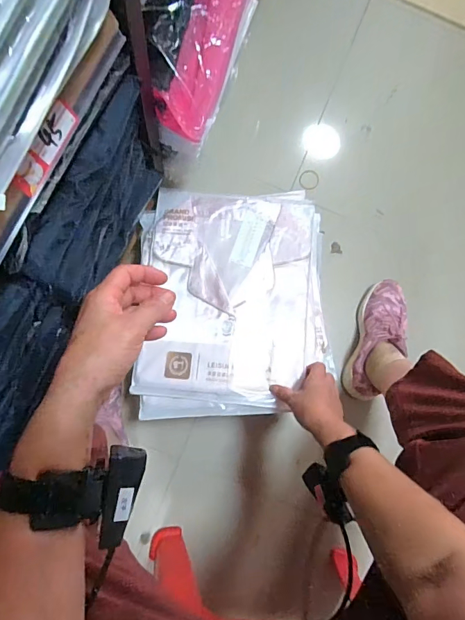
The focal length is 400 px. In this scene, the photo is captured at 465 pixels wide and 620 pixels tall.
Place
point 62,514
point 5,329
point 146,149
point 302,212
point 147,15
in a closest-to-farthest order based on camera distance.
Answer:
point 62,514
point 5,329
point 147,15
point 146,149
point 302,212

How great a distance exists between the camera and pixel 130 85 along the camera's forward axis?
1.465ft

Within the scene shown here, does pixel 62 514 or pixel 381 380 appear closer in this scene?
pixel 62 514

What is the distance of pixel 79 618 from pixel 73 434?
128 millimetres

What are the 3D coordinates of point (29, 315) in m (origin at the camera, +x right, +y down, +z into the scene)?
(-0.236, 0.007, 0.466)

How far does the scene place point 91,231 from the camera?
0.514m

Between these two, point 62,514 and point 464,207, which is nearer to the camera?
point 62,514

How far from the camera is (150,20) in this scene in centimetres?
49.8

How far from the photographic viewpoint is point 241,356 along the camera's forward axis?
0.626 meters

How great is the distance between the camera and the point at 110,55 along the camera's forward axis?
0.392 m

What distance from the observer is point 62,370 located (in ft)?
0.969

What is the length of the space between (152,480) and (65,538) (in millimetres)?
522

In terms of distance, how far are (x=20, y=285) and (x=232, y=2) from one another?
0.447 meters

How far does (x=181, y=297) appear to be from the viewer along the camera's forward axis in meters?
0.650

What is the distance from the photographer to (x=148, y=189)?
2.136 ft

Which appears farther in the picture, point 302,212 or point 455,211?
point 455,211

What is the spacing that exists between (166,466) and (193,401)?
0.238 meters

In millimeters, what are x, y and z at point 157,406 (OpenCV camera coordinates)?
(-117, 151, 626)

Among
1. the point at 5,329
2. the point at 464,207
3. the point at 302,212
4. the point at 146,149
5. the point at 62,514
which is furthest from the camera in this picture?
the point at 464,207

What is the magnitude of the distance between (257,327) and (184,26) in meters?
0.423

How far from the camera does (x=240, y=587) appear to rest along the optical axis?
2.477ft

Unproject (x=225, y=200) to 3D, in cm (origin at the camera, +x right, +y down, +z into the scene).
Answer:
(-1.3, -19.0, 69.5)

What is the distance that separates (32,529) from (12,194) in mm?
261
